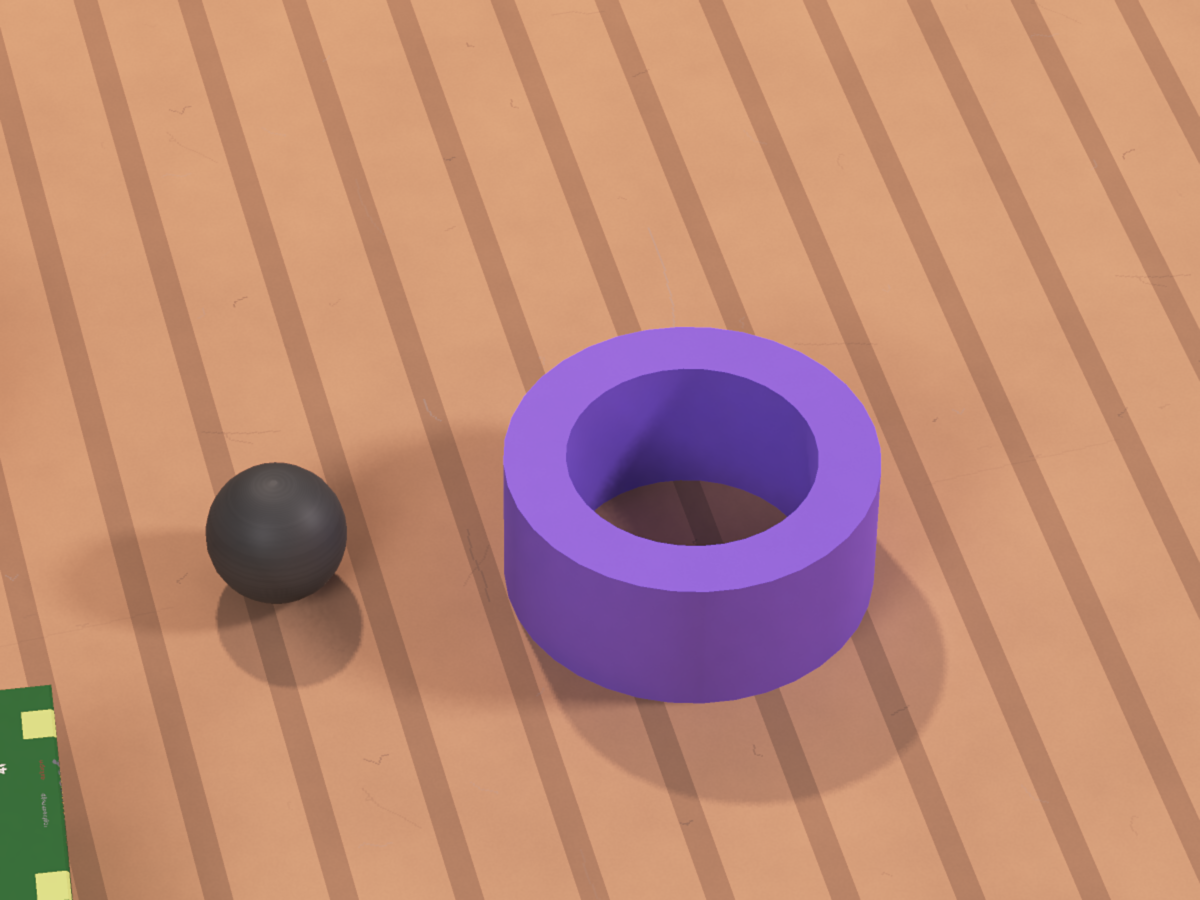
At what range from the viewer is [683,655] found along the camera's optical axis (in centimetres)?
146.7

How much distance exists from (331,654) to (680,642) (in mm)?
109

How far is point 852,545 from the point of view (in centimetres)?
147.0

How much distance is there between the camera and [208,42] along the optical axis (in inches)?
66.88

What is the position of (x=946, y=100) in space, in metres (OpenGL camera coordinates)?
(0.117, 0.118, -1.680)

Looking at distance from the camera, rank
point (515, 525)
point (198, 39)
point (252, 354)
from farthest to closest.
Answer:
1. point (198, 39)
2. point (252, 354)
3. point (515, 525)

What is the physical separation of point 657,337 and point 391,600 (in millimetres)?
115

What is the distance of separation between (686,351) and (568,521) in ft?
0.269

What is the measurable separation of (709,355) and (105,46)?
0.291m

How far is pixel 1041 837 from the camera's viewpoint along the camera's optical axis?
4.740 feet

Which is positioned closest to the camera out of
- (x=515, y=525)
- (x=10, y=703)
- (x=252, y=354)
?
(x=10, y=703)

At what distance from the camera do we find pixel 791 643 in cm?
147.5

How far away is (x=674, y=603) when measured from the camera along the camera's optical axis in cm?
145.1

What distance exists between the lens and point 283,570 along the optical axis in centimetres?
148.3

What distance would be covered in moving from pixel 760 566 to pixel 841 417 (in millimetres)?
68

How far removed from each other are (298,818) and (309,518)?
9.4 cm

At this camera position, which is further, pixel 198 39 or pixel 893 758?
pixel 198 39

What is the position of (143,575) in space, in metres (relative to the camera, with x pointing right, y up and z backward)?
(-0.140, -0.038, -1.517)

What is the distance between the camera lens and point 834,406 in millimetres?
1504

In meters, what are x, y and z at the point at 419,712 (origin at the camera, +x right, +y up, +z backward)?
(-0.054, -0.078, -1.478)

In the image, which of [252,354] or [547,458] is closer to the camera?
[547,458]

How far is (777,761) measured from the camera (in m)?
1.465

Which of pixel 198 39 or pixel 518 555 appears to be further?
pixel 198 39
